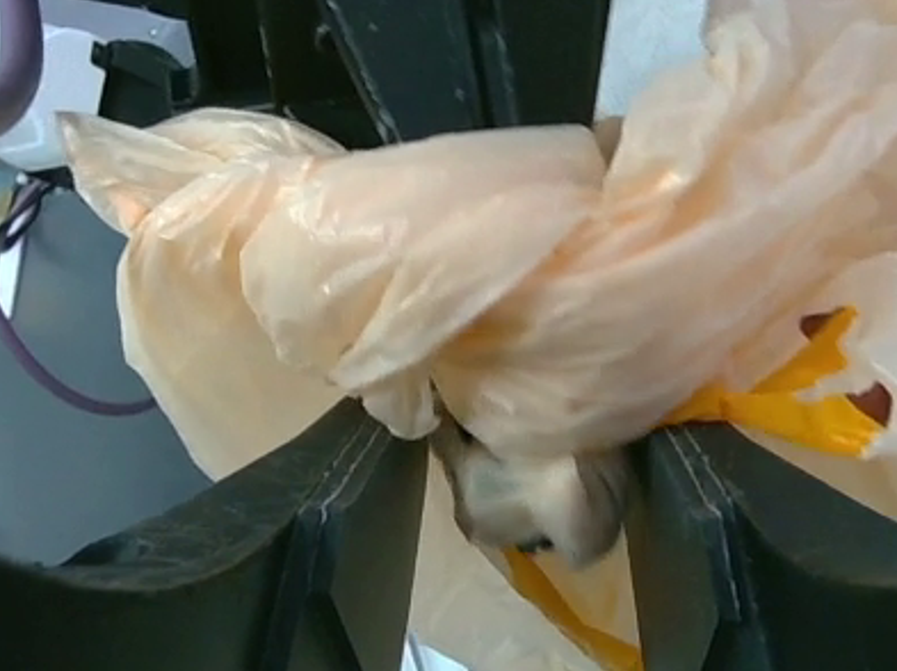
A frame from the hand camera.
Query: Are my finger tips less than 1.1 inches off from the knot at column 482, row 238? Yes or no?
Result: No
